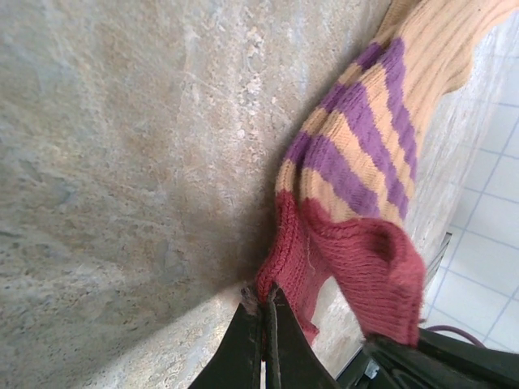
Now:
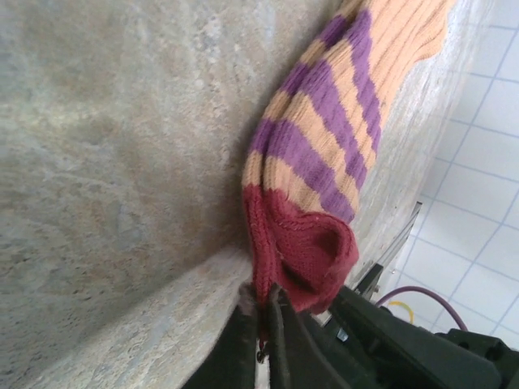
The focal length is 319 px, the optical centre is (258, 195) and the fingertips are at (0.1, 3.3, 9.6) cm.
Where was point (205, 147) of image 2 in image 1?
[243, 188]
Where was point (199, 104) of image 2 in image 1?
[239, 151]
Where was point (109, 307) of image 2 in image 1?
[151, 337]
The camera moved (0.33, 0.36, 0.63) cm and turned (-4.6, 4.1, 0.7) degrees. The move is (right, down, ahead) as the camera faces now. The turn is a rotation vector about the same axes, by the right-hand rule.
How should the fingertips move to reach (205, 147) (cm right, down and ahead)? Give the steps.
Match in image 1: (243, 188)
Lens distortion: small
Corrected for the turn = (243, 188) rotated by (4.6, -4.1, -0.7) degrees = (220, 162)
Disparity in x = 220 - 205 = 15 px
Pixels from centre = 220 - 258 = -38 px
Depth = (focal length * move right - pixels from centre * move ahead) / disparity = (319 * 0.33 - (-38) * 0.63) / 15 = (105.27 - (-23.94)) / 15 = 129.21 / 15 = 8.6 cm
Right of the camera = (x - centre x) * depth / focal length = (205 - 258) * 8.6 / 319 = -1.4 cm
Down from the camera = (y - centre y) * depth / focal length = (147 - 195) * 8.6 / 319 = -1.3 cm
From the fingertips = (right, down, depth) - fingertips = (-1.4, -1.3, 8.6) - (0.1, 3.3, 9.6) = (-1.5, -4.6, -1.0) cm
If I closed now, would that point be between the fingertips? no
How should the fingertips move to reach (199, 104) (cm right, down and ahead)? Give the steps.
Match in image 1: (239, 151)
Lens distortion: small
Corrected for the turn = (239, 151) rotated by (4.6, -4.1, -0.7) degrees = (215, 125)
Disparity in y = 125 - 104 = 21 px
Pixels from centre = 125 - 195 = -70 px
Depth = (focal length * move down - pixels from centre * move ahead) / disparity = (319 * 0.36 - (-70) * 0.63) / 21 = (114.84 - (-44.1)) / 21 = 158.94 / 21 = 7.6 cm
Right of the camera = (x - centre x) * depth / focal length = (199 - 258) * 7.6 / 319 = -1.4 cm
Down from the camera = (y - centre y) * depth / focal length = (104 - 195) * 7.6 / 319 = -2.2 cm
From the fingertips = (right, down, depth) - fingertips = (-1.4, -2.2, 7.6) - (0.1, 3.3, 9.6) = (-1.5, -5.5, -2.0) cm
If I closed now, would that point be between the fingertips? no
